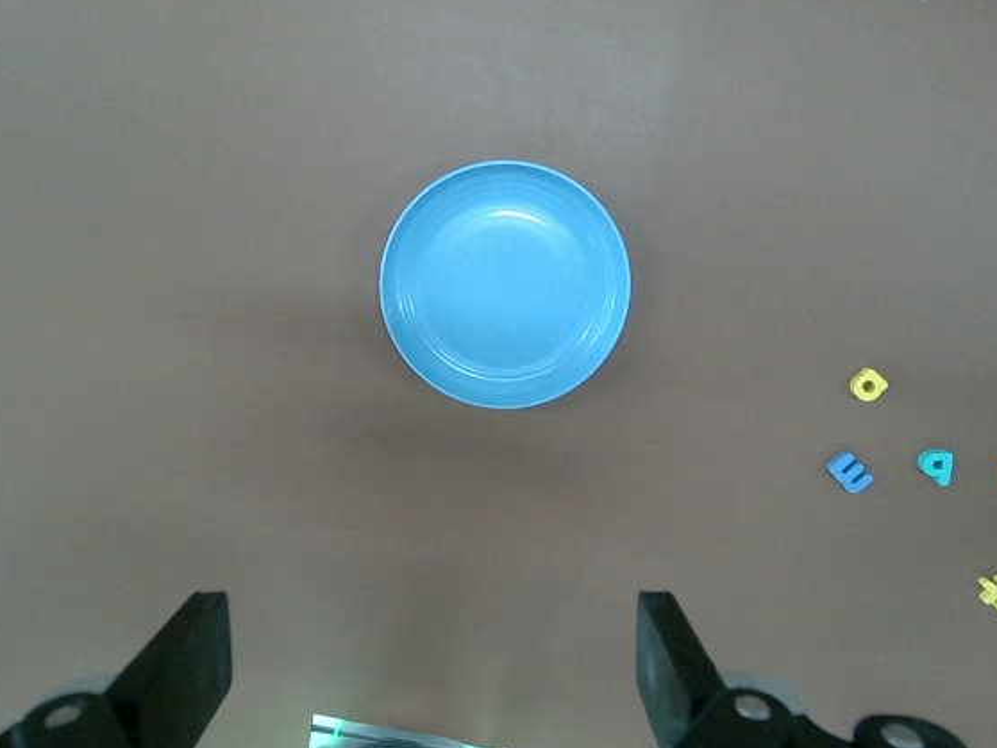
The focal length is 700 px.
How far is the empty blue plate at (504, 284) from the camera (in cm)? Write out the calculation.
True size: about 19.8 cm
Edge pixels: (379, 284), (631, 284)
Apparent size = 631 - 379 = 252 px
Distance = focal length * true size / apparent size = 700 * 19.8 / 252 = 55.0 cm
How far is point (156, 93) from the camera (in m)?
0.537
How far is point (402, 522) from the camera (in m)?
0.620
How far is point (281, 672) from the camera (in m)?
0.660
